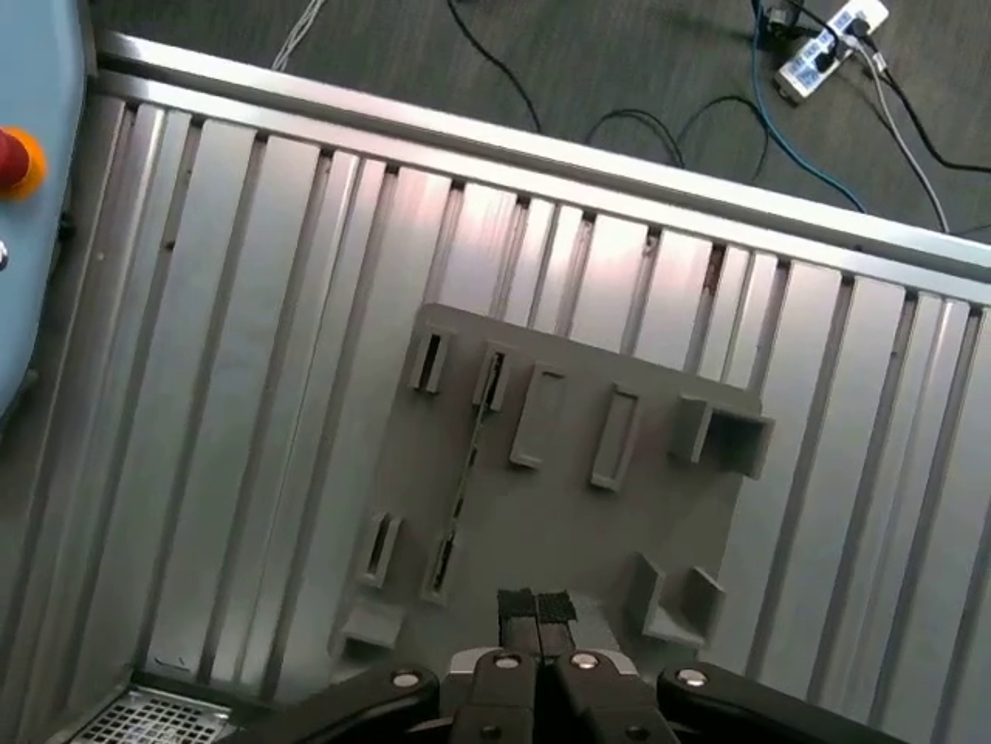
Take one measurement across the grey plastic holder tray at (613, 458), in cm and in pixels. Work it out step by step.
Physical size ≈ 19.7 cm
Edges: (374, 485), (714, 579)
Apparent size = √((714 − 374)² + (579 − 485)²) = 353 px
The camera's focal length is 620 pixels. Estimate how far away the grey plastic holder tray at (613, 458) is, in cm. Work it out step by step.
Distance from the camera = focal length × physical size ÷ apparent size = 620 × 19.7 ÷ 353 = 34.6 cm
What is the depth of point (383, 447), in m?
0.353
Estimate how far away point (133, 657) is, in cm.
35.7
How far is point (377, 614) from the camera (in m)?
0.341
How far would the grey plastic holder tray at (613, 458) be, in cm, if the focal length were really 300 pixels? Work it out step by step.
Distance from the camera = focal length × physical size ÷ apparent size = 300 × 19.7 ÷ 353 = 16.7 cm
